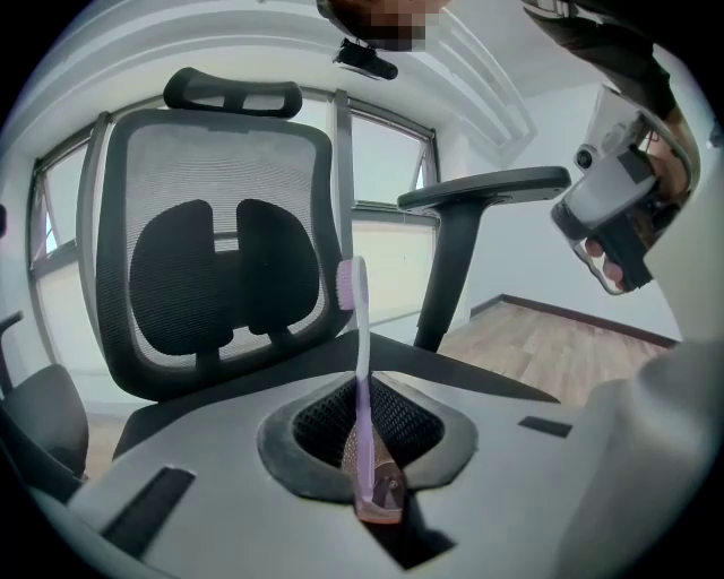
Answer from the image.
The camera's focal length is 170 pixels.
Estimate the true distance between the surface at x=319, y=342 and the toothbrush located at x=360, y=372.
approx. 28.2 cm
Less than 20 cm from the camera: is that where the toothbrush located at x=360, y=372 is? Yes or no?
yes
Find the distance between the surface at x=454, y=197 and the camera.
approx. 19.8 cm
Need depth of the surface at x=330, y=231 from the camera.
approx. 36.0 cm
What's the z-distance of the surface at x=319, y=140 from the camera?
approx. 37.7 cm
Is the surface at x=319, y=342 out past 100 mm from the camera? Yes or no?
yes
